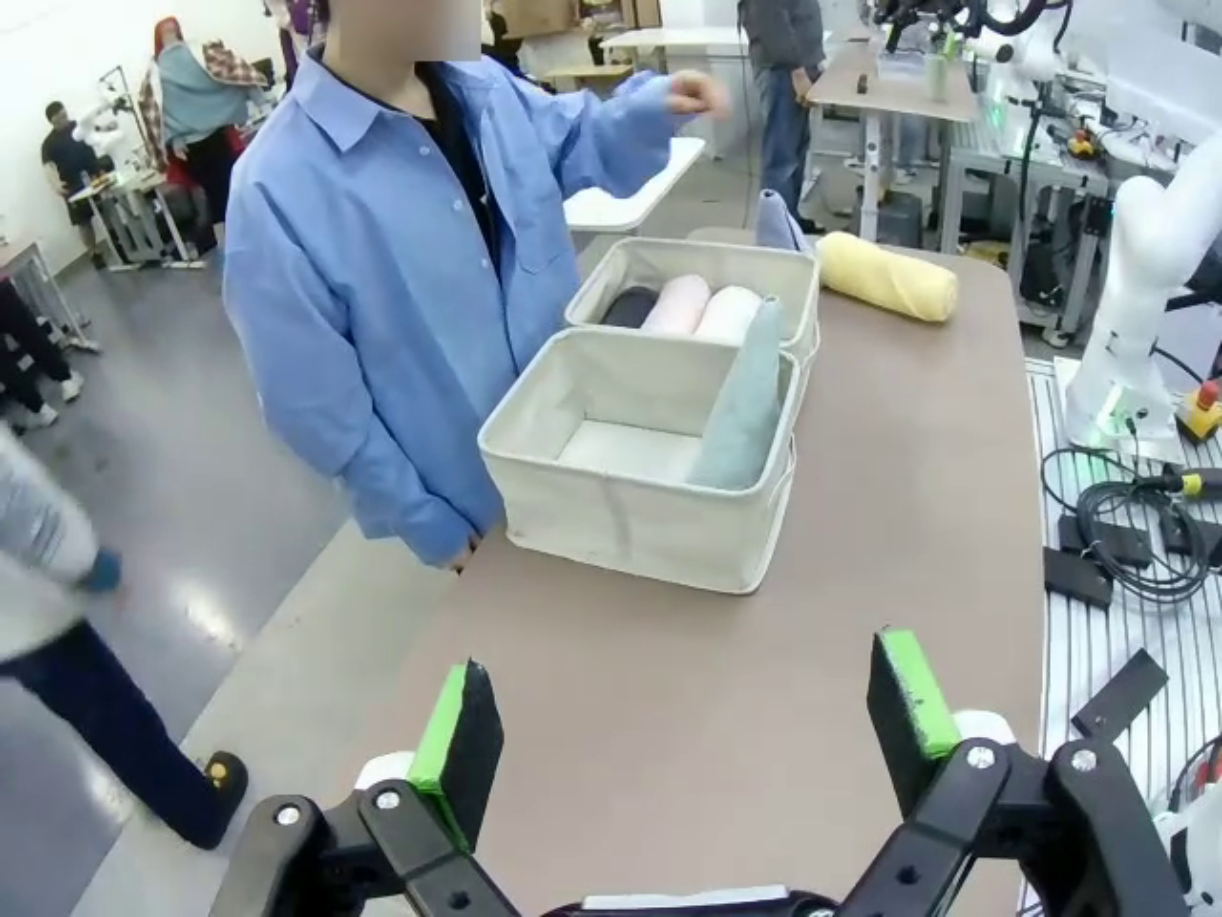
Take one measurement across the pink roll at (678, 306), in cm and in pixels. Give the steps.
Physical size ≈ 6.3 cm
Edge pixels: (659, 297), (702, 318)
Size in the image = √((702 − 659)² + (318 − 297)²) = 48 px
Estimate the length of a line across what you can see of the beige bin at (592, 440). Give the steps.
Physical size ≈ 26.2 cm
Edge pixels: (619, 570), (655, 336)
Size in the image = √((655 − 619)² + (570 − 336)²) = 237 px
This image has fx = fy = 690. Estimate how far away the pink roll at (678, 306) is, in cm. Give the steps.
Distance from the camera = focal length × physical size ÷ size in the image = 690 × 6.3 ÷ 48 = 90.6 cm
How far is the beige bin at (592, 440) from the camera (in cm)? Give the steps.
Distance from the camera = focal length × physical size ÷ size in the image = 690 × 26.2 ÷ 237 = 76.3 cm
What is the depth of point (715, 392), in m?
0.771
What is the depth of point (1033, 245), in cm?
241.2
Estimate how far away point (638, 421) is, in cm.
84.1
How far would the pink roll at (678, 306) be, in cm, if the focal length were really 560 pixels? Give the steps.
Distance from the camera = focal length × physical size ÷ size in the image = 560 × 6.3 ÷ 48 = 73.5 cm
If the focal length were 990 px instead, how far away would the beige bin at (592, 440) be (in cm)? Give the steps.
Distance from the camera = focal length × physical size ÷ size in the image = 990 × 26.2 ÷ 237 = 109.4 cm
